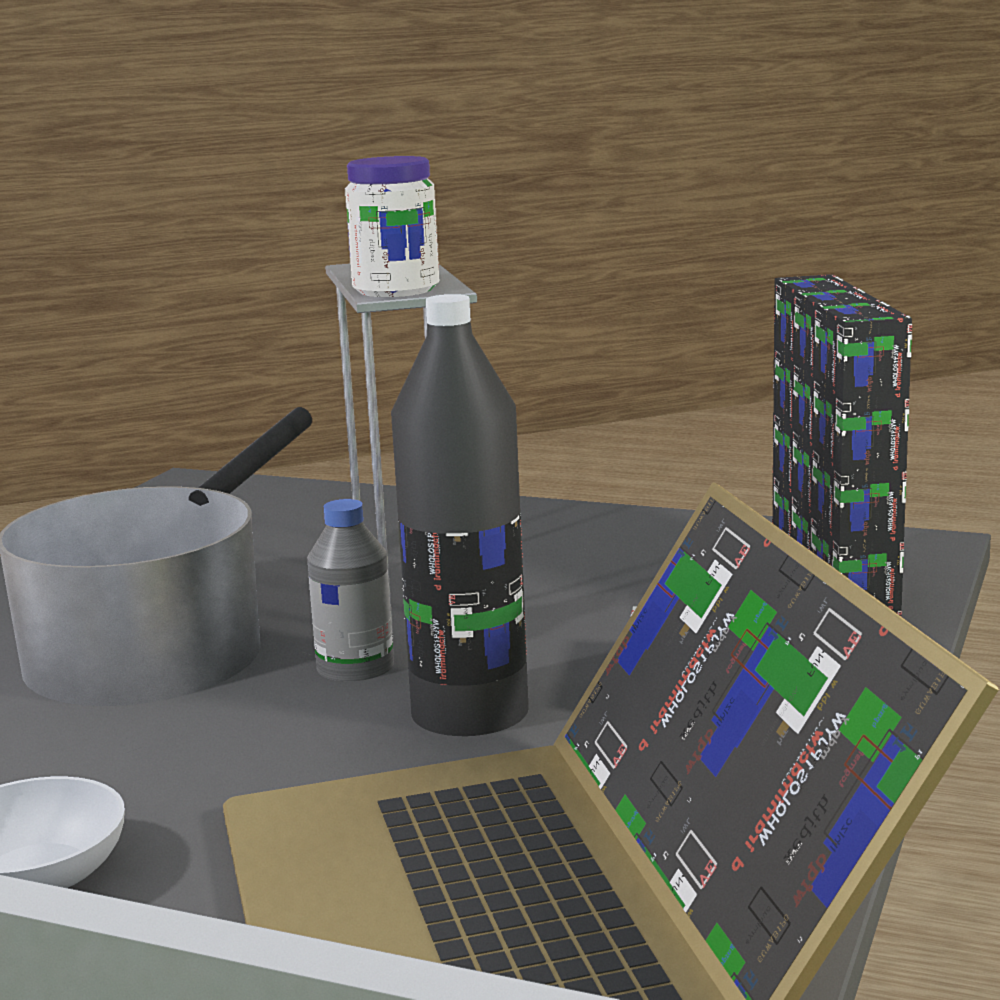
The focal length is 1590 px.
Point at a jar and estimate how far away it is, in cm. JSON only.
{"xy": [392, 226], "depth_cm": 121.6}
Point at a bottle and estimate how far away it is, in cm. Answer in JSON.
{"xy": [350, 597], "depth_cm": 122.6}
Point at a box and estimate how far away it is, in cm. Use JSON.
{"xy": [842, 428], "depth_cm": 119.7}
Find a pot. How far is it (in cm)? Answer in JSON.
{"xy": [143, 604], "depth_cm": 120.0}
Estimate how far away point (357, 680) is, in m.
1.248
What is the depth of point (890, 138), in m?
4.875
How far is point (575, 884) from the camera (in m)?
0.928
